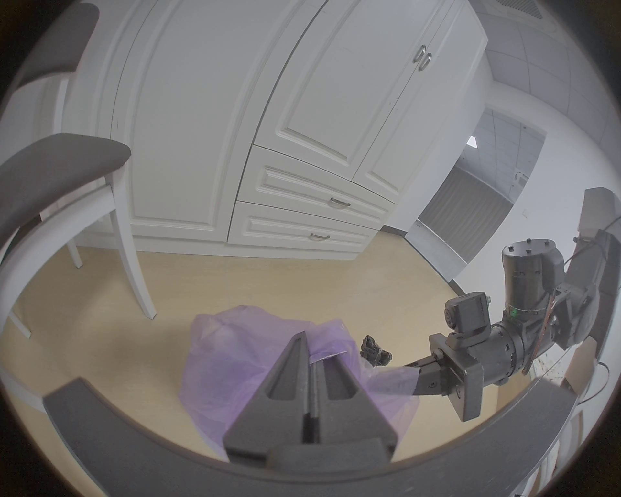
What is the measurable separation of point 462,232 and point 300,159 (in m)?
6.739

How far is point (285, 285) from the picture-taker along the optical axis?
68.7 centimetres

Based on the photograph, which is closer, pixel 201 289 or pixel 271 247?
pixel 201 289

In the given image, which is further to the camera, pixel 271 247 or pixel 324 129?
pixel 271 247

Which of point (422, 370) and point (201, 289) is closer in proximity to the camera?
point (422, 370)

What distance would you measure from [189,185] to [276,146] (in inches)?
11.03

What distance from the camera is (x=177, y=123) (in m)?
0.282

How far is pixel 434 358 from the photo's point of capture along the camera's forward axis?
0.394ft

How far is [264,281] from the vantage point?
0.653 metres

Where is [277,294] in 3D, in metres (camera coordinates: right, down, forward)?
(-0.127, 0.175, 0.629)

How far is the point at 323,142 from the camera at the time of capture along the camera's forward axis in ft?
1.593

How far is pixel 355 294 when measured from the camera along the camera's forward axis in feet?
2.742

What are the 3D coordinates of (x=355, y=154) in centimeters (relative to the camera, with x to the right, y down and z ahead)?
(16.4, -35.1, 55.6)

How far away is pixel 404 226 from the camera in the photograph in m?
2.199

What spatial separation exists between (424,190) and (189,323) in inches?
97.65

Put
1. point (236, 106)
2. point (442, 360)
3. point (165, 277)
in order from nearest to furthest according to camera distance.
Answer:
point (442, 360) < point (236, 106) < point (165, 277)

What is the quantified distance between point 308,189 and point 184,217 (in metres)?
0.436

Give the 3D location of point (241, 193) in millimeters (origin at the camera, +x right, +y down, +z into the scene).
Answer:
(-220, -179, 493)

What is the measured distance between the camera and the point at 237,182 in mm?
465

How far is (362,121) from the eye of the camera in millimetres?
473

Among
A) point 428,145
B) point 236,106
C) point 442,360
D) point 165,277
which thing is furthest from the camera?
point 428,145

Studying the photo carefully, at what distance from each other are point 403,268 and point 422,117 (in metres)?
1.220

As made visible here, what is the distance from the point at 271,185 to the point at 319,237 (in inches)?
13.21
